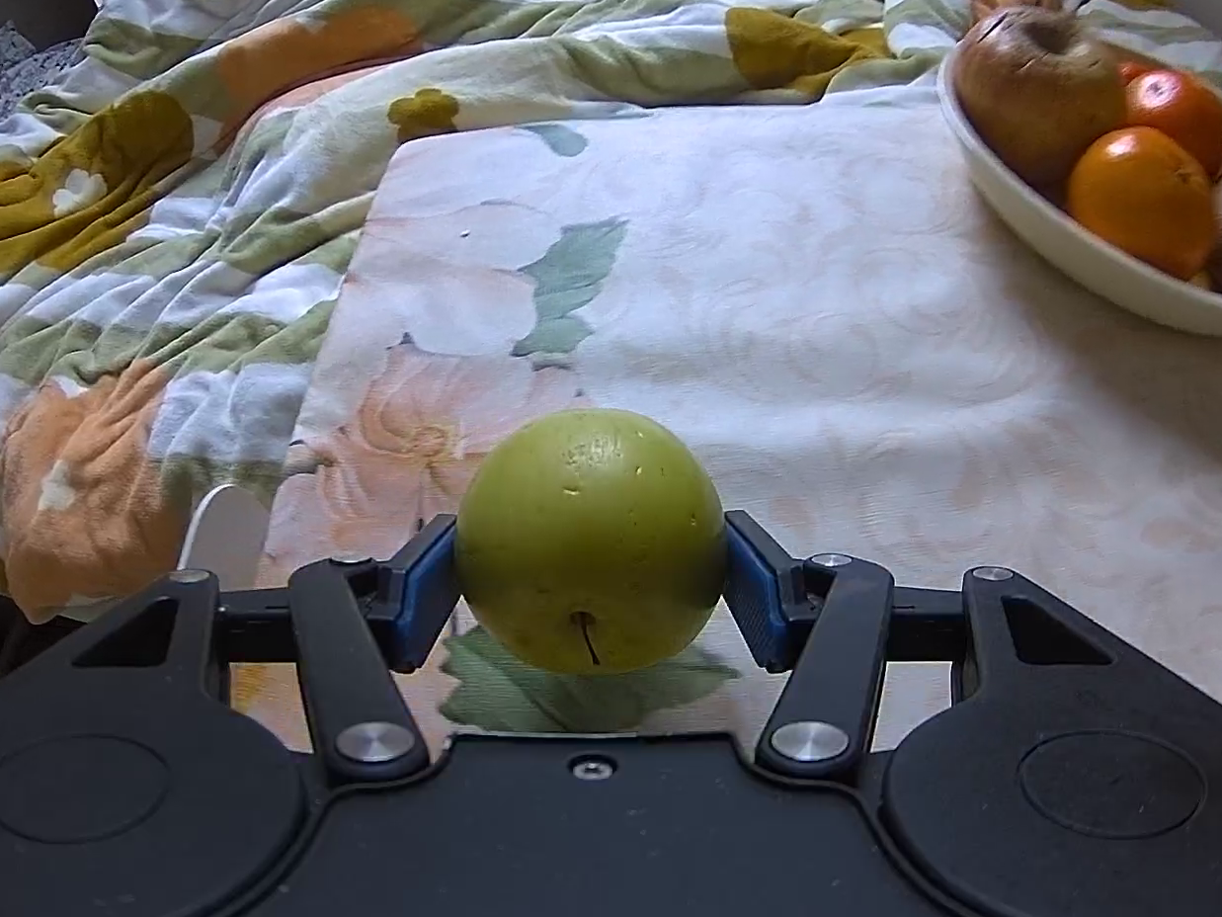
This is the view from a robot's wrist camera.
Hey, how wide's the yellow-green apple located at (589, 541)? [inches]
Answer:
about 1.9 in
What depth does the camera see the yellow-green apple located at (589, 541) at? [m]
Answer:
about 0.117 m
